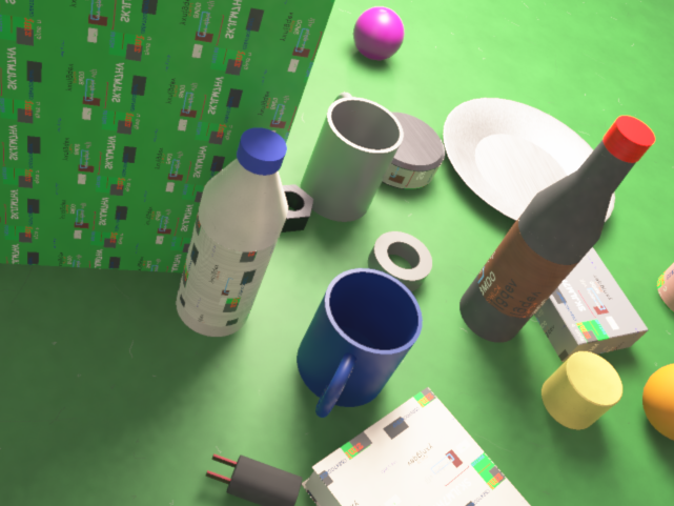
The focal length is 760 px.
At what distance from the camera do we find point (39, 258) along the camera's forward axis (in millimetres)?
580

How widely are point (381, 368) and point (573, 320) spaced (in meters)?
0.225

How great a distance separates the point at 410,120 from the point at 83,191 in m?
0.374

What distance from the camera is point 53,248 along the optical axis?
1.882 ft

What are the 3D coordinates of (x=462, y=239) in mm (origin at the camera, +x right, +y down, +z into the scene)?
(124, -14, 751)

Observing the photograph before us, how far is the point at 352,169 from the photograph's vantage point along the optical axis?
0.664m

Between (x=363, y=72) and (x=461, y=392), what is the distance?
41.6 cm

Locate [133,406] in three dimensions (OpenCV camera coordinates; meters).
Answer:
(-0.145, 0.109, 0.538)

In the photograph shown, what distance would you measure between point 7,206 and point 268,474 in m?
0.260

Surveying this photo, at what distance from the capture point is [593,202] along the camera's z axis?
56.0cm

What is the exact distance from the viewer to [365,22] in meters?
0.859

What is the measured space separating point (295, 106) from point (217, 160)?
70 millimetres

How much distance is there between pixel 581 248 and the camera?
582 millimetres

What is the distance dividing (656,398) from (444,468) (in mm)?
220

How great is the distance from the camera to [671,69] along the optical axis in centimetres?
111.9

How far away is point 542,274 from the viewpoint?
0.605m

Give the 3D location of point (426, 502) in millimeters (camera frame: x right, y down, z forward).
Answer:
(62, 173, 527)

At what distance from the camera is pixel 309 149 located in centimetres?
76.6
